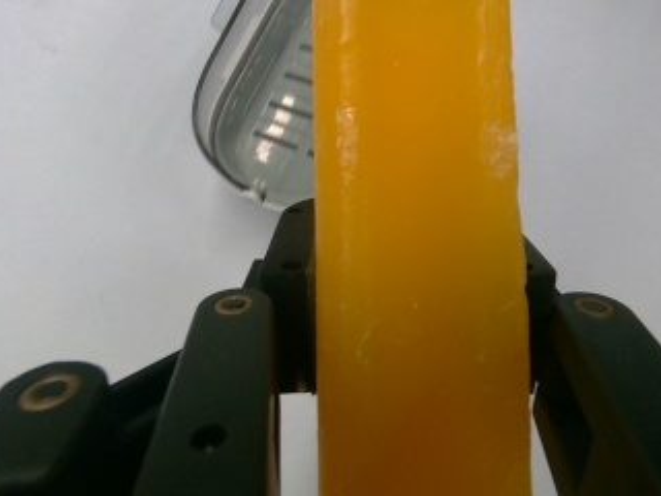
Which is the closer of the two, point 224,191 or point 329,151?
point 329,151

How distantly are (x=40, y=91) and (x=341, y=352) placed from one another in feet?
0.880

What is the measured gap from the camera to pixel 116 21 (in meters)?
0.261

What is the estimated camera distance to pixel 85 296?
0.244m

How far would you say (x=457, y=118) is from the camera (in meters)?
0.073

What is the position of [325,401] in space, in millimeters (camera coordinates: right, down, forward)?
(-1, 25, 74)

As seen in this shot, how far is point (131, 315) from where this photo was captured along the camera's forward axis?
0.241m

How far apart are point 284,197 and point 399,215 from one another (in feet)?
0.422

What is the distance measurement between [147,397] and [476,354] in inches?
2.08

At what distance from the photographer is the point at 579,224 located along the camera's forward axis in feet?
0.743

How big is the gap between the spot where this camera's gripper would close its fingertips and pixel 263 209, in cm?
14.4

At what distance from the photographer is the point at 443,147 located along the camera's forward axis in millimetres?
73

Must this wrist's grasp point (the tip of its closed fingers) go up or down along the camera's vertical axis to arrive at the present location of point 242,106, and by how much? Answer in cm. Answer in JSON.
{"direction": "up", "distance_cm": 6.2}

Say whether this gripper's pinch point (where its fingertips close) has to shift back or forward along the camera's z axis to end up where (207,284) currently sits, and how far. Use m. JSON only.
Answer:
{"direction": "forward", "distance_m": 0.132}

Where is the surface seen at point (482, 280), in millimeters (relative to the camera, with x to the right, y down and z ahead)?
(25, 5, 72)

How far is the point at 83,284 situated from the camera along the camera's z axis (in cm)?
24.4

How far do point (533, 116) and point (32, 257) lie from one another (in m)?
0.279

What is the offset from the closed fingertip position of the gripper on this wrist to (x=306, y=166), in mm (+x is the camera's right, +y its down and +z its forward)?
(-22, -33, 102)

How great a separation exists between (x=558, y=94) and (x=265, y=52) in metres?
0.156

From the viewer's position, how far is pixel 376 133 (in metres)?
0.074

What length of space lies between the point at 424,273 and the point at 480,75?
0.035 metres

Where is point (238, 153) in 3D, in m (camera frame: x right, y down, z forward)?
(-0.043, -0.044, 0.214)

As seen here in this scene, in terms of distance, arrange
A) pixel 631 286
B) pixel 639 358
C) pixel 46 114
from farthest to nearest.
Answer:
pixel 46 114 > pixel 631 286 > pixel 639 358

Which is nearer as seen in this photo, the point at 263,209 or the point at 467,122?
the point at 467,122

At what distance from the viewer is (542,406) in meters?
0.078

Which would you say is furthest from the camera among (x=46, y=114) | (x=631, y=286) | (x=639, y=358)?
(x=46, y=114)

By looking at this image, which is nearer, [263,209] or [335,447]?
[335,447]
